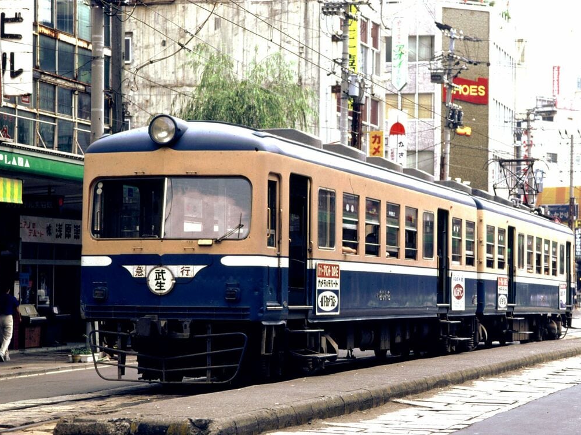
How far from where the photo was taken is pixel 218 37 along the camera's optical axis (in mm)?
43129

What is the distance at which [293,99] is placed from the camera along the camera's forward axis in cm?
3697

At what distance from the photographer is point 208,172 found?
13.5 m

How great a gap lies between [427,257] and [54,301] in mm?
10981

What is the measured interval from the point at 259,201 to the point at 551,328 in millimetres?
18846

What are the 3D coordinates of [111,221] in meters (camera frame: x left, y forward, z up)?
(2.22, 13.93, -0.05)

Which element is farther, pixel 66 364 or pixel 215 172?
pixel 66 364

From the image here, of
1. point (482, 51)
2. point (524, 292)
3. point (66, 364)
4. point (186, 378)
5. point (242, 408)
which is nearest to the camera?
point (242, 408)

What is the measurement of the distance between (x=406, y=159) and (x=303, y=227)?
162 ft

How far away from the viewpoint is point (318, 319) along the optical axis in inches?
589

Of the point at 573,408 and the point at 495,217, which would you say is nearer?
the point at 573,408

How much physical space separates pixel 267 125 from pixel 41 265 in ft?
36.6

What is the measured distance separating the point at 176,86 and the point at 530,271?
20130 millimetres

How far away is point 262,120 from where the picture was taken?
3542 cm

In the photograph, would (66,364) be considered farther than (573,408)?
Yes

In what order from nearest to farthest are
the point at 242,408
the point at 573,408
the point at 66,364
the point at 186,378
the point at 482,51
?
the point at 242,408, the point at 573,408, the point at 186,378, the point at 66,364, the point at 482,51

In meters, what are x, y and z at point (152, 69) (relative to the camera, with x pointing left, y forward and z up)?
(5.35, 43.47, 5.72)

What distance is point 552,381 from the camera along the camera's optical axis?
1622cm

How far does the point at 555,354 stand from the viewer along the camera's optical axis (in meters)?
21.1

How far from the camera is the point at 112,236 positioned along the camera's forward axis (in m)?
13.9

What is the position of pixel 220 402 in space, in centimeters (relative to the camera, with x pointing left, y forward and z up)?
(67, 1077, -177)

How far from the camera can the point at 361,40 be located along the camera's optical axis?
144 feet

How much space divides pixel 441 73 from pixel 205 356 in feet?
106
